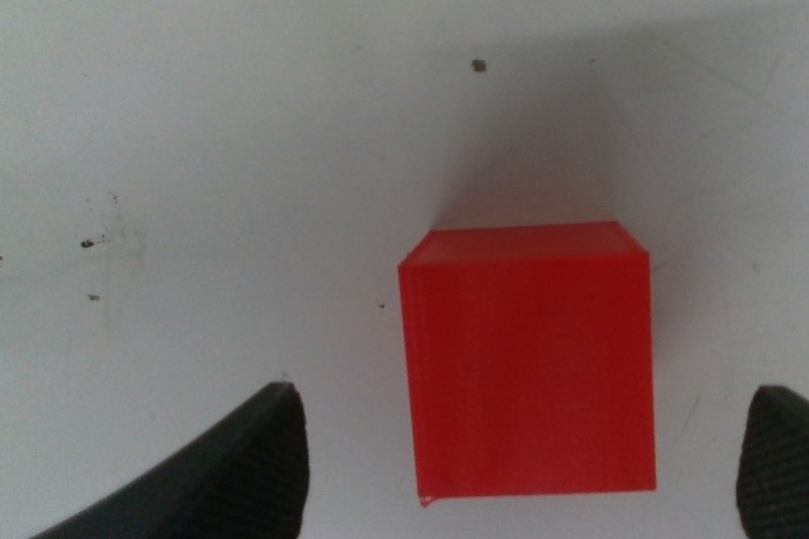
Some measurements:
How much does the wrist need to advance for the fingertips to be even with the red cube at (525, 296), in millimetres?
25
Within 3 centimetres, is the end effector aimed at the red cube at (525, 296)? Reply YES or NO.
YES.
